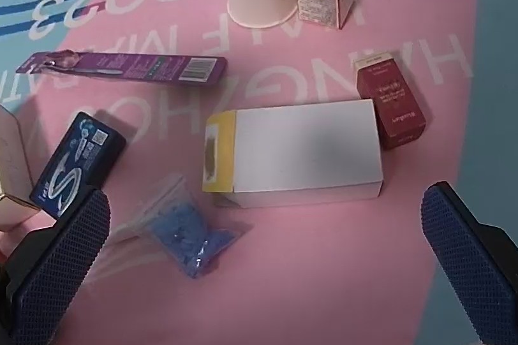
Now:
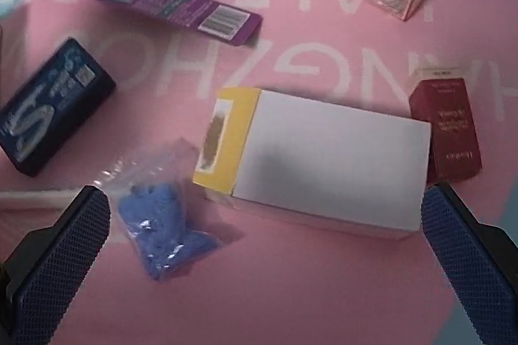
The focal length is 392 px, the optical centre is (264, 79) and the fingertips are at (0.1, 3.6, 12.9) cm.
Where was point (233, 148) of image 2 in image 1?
[226, 158]
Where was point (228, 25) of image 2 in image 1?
[202, 71]
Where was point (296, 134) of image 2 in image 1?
[271, 135]
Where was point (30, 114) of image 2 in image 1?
[63, 178]
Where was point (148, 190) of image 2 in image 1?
[171, 210]
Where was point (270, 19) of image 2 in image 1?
[233, 58]
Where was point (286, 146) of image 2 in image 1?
[265, 146]
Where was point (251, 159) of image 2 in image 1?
[242, 162]
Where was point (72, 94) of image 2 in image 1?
[93, 154]
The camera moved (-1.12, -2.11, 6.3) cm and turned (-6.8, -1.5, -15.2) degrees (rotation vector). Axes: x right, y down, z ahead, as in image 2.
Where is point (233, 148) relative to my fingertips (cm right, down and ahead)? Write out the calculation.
Match in image 1: (226, 158)
Lens distortion: small
With the camera's turn undone = (226, 158) rotated by (6.8, 1.5, 15.2) degrees = (224, 100)
Shift in y = 100 - 148 = -48 px
Pixels from centre = 100 - 79 = 21 px
Depth = (focal length × move down - pixels from centre × move ahead) / shift = (392 × (-2.11) - 21 × 6.3) / (-48) = (-827.12 - 132.3) / (-48) = -959.42 / (-48) = 20.0 cm
Right of the camera = (x - centre x) × depth / focal length = (233 - 264) × 20.0 / 392 = -1.6 cm
Down from the camera = (y - centre y) × depth / focal length = (148 - 79) × 20.0 / 392 = 3.5 cm
From the fingertips = (right, down, depth) - fingertips = (-1.6, 3.5, 20.0) - (0.1, 3.6, 12.9) = (-1.7, -0.1, 7.1) cm
Would the fingertips close on that exact spot? no
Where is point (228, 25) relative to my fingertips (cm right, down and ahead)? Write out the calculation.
Match in image 1: (202, 71)
Lens distortion: small
With the camera's turn undone = (202, 71) rotated by (6.8, 1.5, 15.2) degrees = (222, 10)
Shift in y = 10 - 25 = -15 px
Pixels from centre = 10 - 79 = -69 px
Depth = (focal length × move down - pixels from centre × move ahead) / shift = (392 × (-2.11) - (-69) × 6.3) / (-15) = (-827.12 - (-434.7)) / (-15) = -392.42 / (-15) = 26.2 cm
Right of the camera = (x - centre x) × depth / focal length = (228 - 264) × 26.2 / 392 = -2.4 cm
Down from the camera = (y - centre y) × depth / focal length = (25 - 79) × 26.2 / 392 = -3.6 cm
From the fingertips = (right, down, depth) - fingertips = (-2.4, -3.6, 26.2) - (0.1, 3.6, 12.9) = (-2.5, -7.2, 13.3) cm
Would the fingertips close on that exact spot? no
